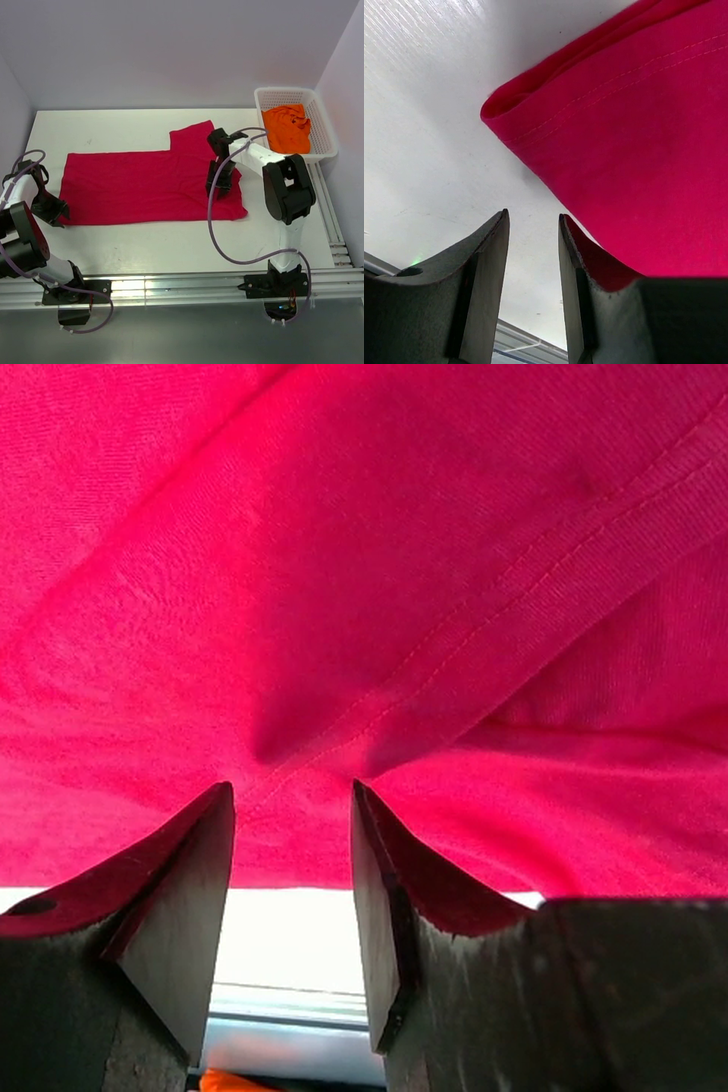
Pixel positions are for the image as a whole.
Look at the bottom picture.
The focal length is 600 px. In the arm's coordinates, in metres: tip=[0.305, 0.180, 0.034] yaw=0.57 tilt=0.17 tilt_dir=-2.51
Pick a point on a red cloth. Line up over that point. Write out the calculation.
Red cloth: pixel (267, 546)
Where the gripper would land: (297, 764)
Gap right in the picture ≈ -0.004 m
Gap up in the picture ≈ 0.067 m
Picture right, in the arm's axes = (cos(yaw), sin(yaw)) = (cos(0.57), sin(0.57)) = (0.842, 0.540)
Picture up, in the arm's axes = (-sin(yaw), cos(yaw)) = (-0.540, 0.842)
Move = gap right · picture right + gap up · picture up = -0.004 · (0.842, 0.540) + 0.067 · (-0.540, 0.842) = (-0.040, 0.054) m
Goal = tip + move = (0.305, 0.180) + (-0.040, 0.054) = (0.265, 0.234) m
Distance to move = √((-0.040)² + 0.054²) = 0.067 m
Lined up to begin with (within 0.02 m)? 0.067 ≥ 0.02, so no
